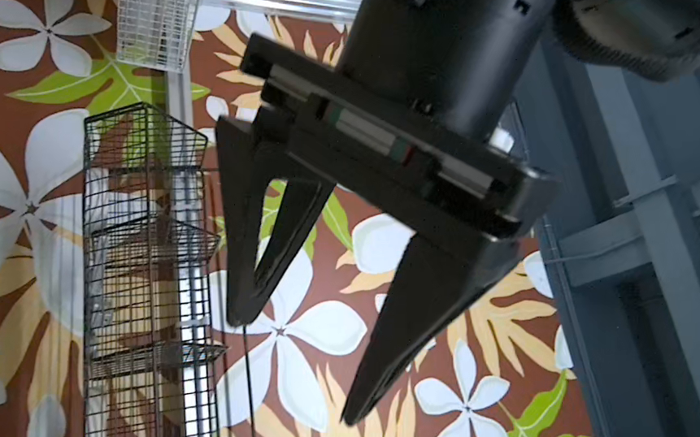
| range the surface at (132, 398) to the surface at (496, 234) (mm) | 538 |
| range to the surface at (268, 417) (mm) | 636 |
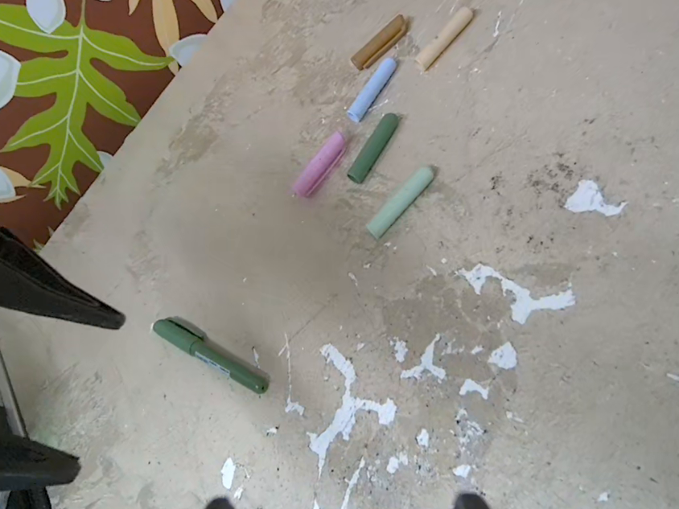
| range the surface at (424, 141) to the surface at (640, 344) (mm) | 197 |
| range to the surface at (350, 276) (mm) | 379 |
